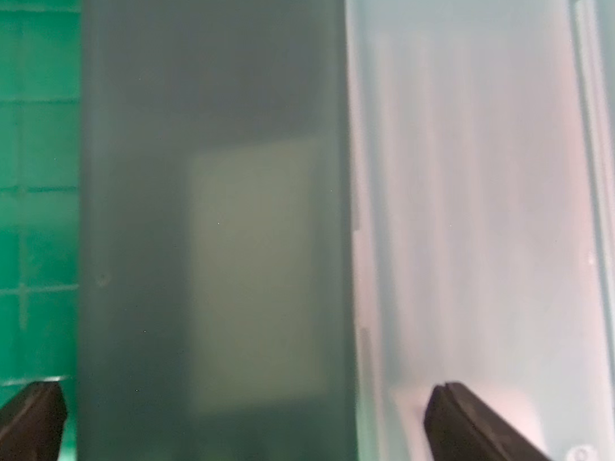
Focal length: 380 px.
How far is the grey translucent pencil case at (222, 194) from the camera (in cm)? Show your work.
Actual size ≈ 6.9 cm
Endpoints: (80, 194), (348, 194)
Size in pixels = 348 − 80 = 268 px
Distance = focal length × actual size ÷ size in pixels = 380 × 6.9 ÷ 268 = 9.8 cm
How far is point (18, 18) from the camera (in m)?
0.114
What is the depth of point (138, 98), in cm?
9.7
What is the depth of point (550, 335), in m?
0.114
